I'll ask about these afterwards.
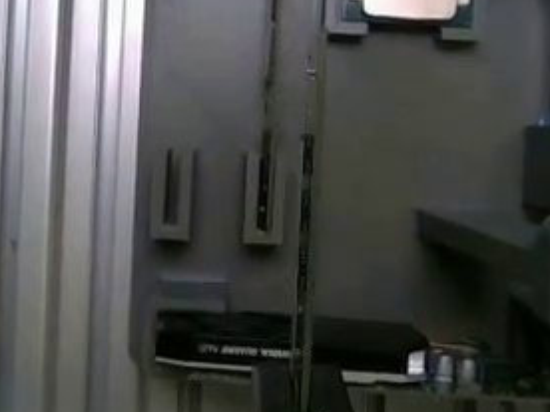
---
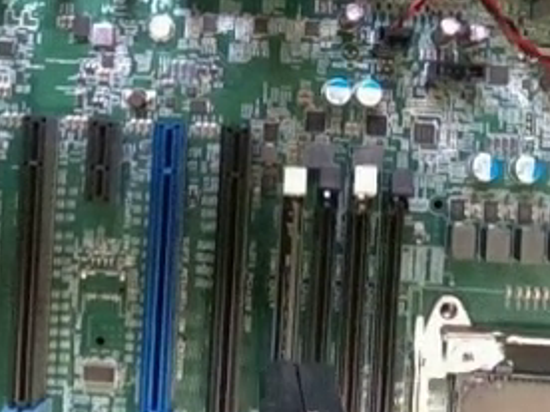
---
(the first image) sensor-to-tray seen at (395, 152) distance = 12.9 inches
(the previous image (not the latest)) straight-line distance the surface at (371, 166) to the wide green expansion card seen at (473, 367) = 3.7 inches
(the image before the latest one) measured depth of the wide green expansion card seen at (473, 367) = 10.6 inches
